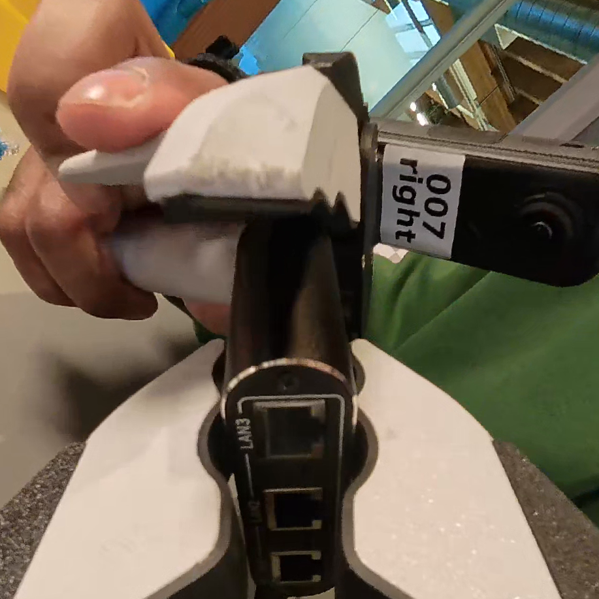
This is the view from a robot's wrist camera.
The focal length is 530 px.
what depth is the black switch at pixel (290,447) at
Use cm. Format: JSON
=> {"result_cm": 8.5}
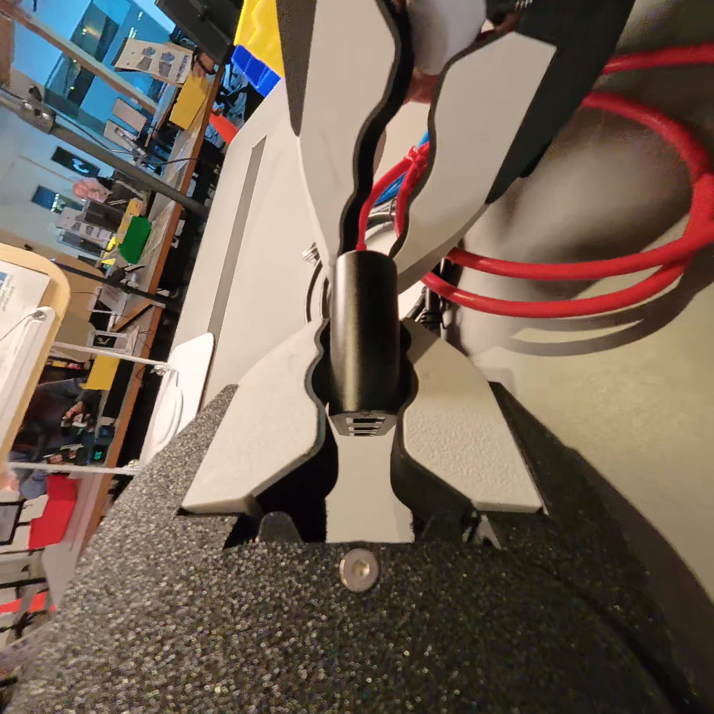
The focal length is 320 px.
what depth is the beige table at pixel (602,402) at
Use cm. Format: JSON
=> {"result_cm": 12.3}
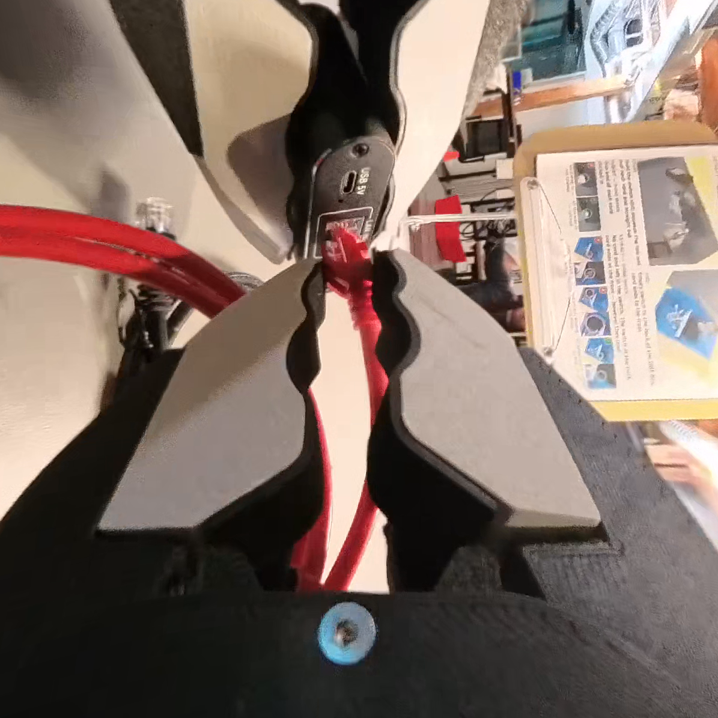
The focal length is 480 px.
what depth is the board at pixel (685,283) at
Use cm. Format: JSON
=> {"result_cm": 52.5}
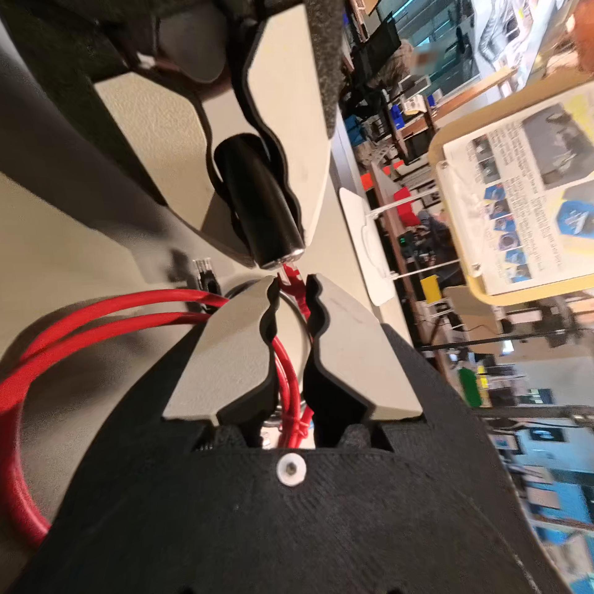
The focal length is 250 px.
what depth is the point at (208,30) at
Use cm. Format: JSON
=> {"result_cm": 9.0}
